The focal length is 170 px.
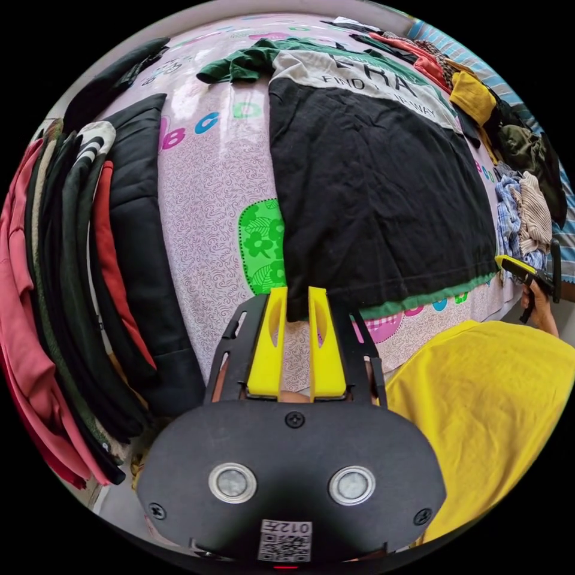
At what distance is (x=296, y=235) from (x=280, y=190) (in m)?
0.058

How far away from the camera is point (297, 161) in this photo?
17.1cm

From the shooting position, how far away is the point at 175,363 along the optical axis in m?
0.178

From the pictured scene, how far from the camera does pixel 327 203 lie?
17.9 cm

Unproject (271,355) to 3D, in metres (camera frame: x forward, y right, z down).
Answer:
(0.076, -0.009, 0.030)

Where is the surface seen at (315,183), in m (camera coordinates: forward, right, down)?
(0.176, 0.030, -0.132)

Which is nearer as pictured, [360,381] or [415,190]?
[360,381]

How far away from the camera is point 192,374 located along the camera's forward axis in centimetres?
18.7

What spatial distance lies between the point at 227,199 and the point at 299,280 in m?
0.123

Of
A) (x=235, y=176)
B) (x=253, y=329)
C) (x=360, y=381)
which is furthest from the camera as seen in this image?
(x=235, y=176)

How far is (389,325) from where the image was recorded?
0.673 ft

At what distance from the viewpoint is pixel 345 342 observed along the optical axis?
0.081 m

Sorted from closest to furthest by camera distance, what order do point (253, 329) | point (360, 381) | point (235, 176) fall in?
point (360, 381)
point (253, 329)
point (235, 176)

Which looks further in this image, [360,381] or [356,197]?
[356,197]

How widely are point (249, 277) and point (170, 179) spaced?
193mm

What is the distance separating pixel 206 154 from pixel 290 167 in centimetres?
11.2

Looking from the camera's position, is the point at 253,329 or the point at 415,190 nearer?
the point at 253,329

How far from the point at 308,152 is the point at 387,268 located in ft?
0.600

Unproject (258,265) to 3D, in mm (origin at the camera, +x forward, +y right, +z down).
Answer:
(178, -35, -29)

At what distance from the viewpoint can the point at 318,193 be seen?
0.177 metres

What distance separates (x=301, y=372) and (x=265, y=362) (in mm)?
158

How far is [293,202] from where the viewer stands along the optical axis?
17.6cm

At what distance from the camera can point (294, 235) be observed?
181 millimetres
